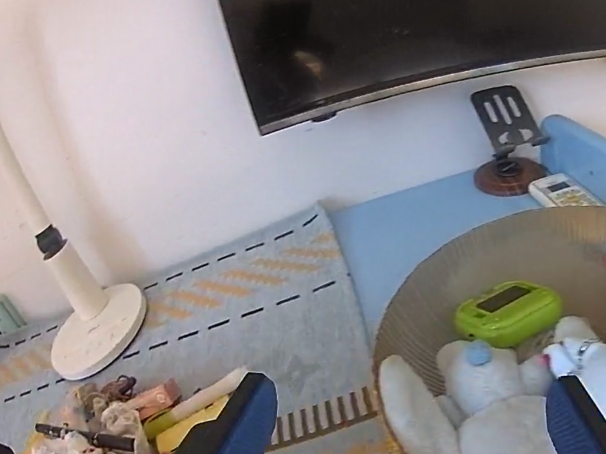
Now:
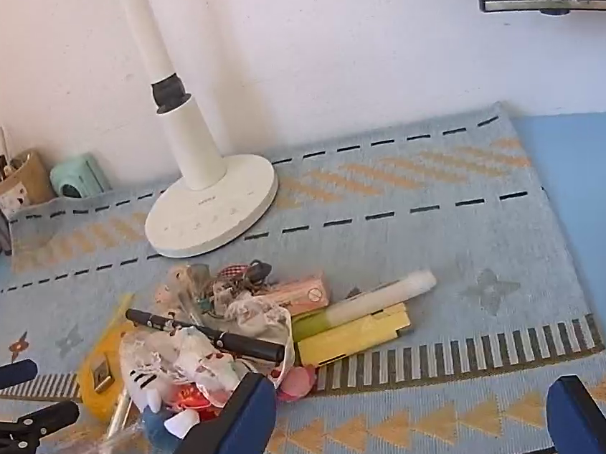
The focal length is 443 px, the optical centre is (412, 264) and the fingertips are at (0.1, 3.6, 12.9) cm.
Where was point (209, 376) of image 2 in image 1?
out of view
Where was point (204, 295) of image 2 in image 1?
[85, 407]
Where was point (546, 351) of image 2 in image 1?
[338, 418]
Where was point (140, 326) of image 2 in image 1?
[44, 436]
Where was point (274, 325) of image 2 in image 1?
[131, 425]
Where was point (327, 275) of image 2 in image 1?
[176, 380]
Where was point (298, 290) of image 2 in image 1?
[149, 395]
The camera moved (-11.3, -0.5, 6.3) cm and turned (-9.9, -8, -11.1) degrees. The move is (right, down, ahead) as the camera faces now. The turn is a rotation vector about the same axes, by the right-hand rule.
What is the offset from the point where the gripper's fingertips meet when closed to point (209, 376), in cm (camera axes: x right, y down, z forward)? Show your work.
Match in image 1: out of view, so can't triangulate
Estimated depth ≈ 22.4 cm
Right of the camera ≈ -11.4 cm
Down from the camera ≈ 6.2 cm
From the fingertips = (right, down, depth) − fingertips = (-11.4, 6.2, 22.4) − (0.1, 3.6, 12.9) = (-11.5, 2.6, 9.5) cm
If I closed now, would that point be between the fingertips? no
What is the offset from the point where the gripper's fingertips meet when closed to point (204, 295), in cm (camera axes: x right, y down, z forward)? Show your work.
Match in image 1: (85, 407)
Lens distortion: too large to triangulate
Estimated depth ≈ 28.2 cm
Right of the camera ≈ -14.5 cm
Down from the camera ≈ 2.1 cm
From the fingertips = (right, down, depth) − fingertips = (-14.5, 2.1, 28.2) − (0.1, 3.6, 12.9) = (-14.6, -1.5, 15.3) cm
If I closed now, would that point be between the fingertips? no
